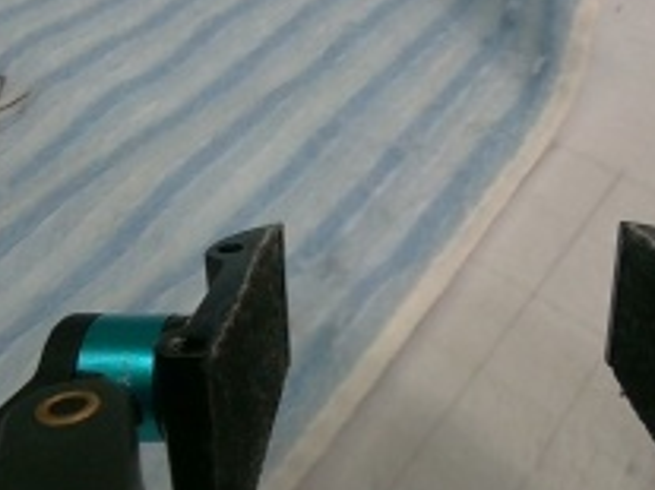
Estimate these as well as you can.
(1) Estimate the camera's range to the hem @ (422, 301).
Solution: 0.152 m
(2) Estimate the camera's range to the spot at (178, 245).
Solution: 0.163 m
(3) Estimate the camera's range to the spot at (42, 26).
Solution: 0.216 m
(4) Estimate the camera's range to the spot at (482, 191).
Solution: 0.172 m
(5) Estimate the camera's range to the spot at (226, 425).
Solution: 0.075 m
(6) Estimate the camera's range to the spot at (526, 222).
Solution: 0.165 m
